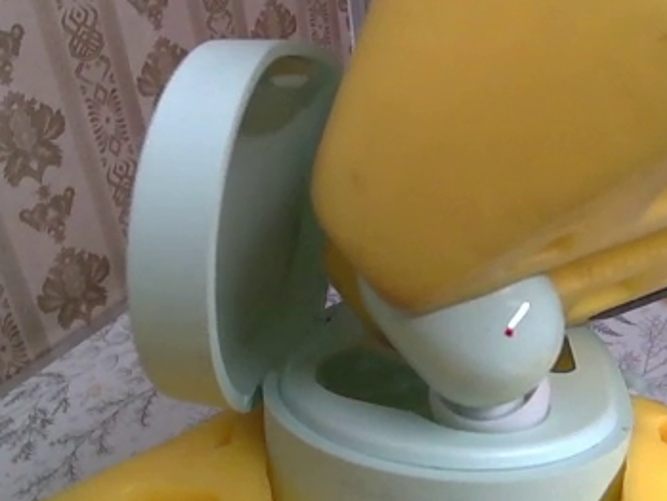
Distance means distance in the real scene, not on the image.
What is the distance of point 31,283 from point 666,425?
613 millimetres

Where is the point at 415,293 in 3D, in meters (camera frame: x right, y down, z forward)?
(0.007, 0.003, 0.061)

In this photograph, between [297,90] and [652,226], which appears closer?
[652,226]

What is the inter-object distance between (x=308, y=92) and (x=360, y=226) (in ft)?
0.08

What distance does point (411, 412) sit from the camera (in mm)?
77

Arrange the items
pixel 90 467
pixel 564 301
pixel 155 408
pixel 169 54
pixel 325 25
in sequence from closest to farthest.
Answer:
pixel 564 301 → pixel 90 467 → pixel 155 408 → pixel 169 54 → pixel 325 25

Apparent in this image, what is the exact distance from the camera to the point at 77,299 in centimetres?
66.9

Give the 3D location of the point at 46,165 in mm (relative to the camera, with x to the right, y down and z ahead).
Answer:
(-223, -69, 612)

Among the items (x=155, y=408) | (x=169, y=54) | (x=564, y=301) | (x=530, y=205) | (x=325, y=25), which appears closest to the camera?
(x=530, y=205)

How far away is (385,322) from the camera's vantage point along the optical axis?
6.7cm

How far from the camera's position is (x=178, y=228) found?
6.7 centimetres

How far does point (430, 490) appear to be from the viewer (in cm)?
7.0

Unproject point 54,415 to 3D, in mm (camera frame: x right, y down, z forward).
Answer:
(-193, 114, 565)

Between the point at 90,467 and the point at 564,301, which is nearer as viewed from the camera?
the point at 564,301

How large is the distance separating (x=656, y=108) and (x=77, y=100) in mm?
624

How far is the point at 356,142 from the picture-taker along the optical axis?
60 millimetres

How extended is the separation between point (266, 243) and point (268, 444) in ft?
0.07

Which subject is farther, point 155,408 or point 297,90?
point 155,408

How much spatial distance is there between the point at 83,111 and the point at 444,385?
60.9 centimetres

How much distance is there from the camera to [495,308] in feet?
0.20

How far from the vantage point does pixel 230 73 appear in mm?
69

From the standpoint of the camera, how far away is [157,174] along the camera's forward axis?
6.7cm
